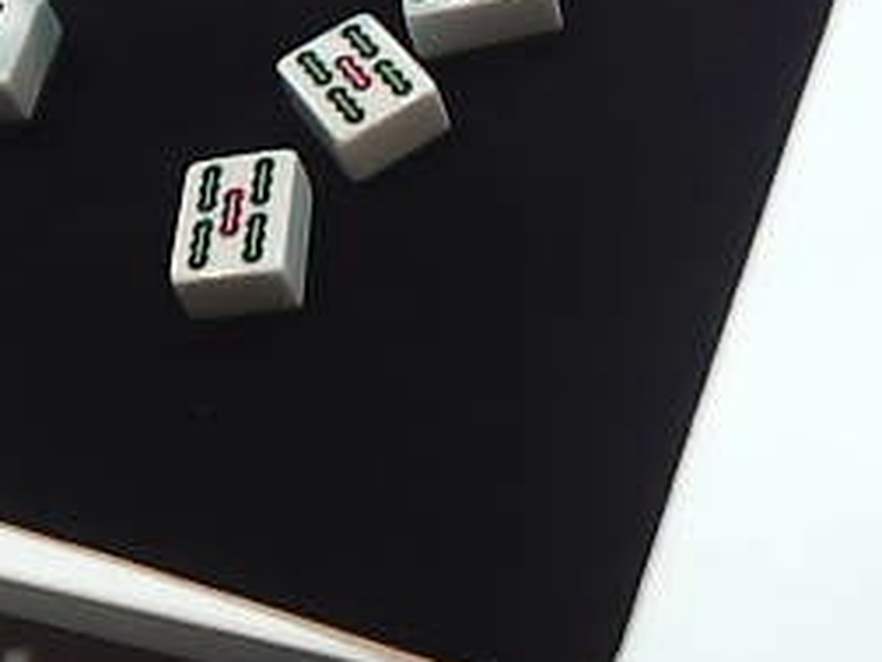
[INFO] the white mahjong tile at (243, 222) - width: 0.038 meters.
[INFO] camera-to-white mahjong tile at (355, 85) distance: 0.457 meters.
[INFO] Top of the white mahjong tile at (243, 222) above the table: 0.024 meters.
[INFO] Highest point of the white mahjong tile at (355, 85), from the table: 0.025 meters.
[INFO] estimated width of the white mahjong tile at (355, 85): 0.046 meters.
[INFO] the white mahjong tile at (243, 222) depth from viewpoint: 0.437 meters.
